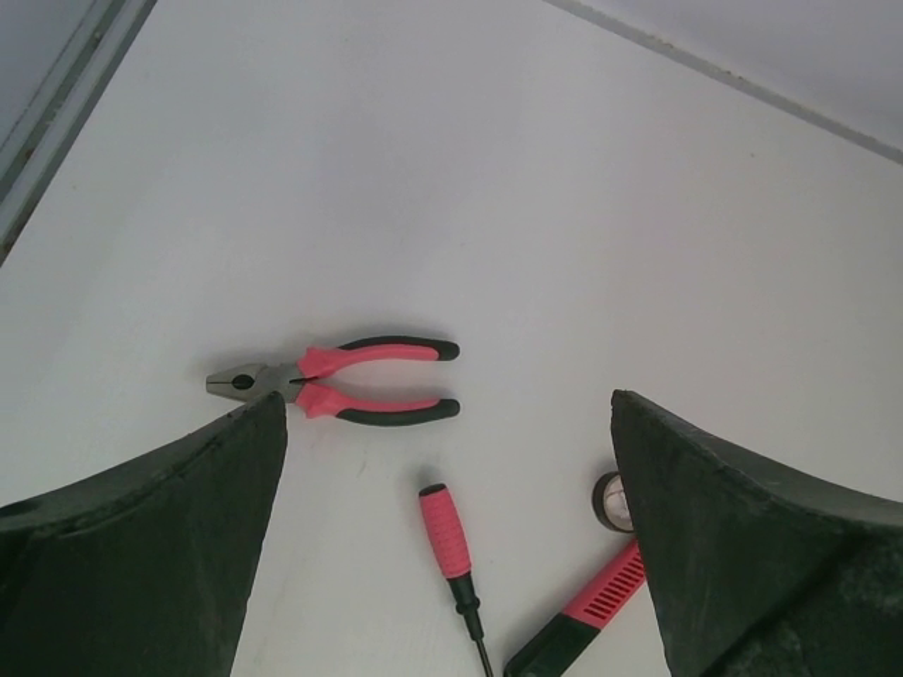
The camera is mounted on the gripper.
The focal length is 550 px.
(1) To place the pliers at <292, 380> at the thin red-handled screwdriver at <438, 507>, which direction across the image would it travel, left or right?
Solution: right
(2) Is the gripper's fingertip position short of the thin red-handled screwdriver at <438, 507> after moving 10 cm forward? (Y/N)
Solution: N
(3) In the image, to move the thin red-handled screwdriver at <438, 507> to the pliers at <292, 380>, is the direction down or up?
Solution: up
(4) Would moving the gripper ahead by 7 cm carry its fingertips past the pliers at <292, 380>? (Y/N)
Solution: N
